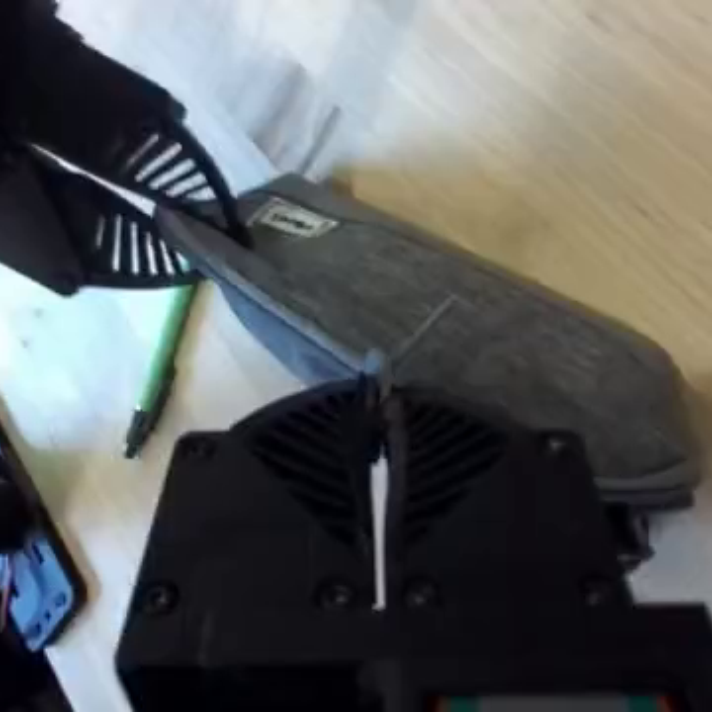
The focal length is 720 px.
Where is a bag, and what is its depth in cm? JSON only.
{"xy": [525, 356], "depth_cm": 23.6}
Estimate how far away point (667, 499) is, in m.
0.219
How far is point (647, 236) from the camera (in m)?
0.275
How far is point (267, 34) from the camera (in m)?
0.378
